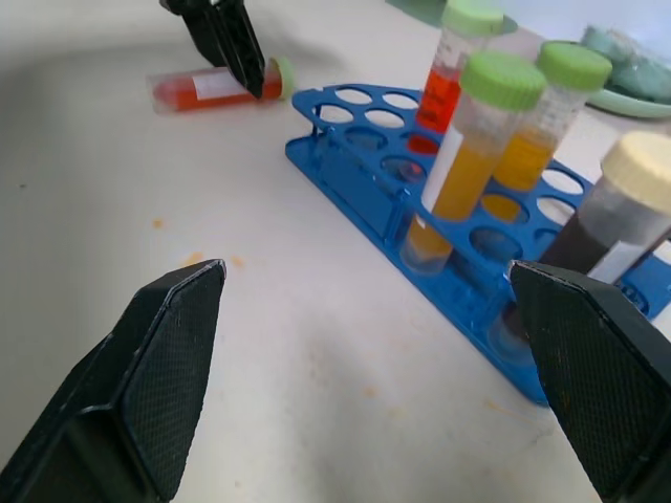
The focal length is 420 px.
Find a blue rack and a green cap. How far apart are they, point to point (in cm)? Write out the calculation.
Blue rack: pixel (352, 156), depth ~ 25.8 cm
Green cap: pixel (504, 81), depth ~ 17.2 cm
Difference in the image plane ~ 6.0 cm
Depth difference = 25.8 - 17.2 = 8.6 cm
Distance = sqrt(difference in the image plane**2 + depth difference**2) = sqrt(6.0**2 + 8.6**2) = 10.5 cm
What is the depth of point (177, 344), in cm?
7.2
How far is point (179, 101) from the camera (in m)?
0.319
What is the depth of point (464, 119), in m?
0.189
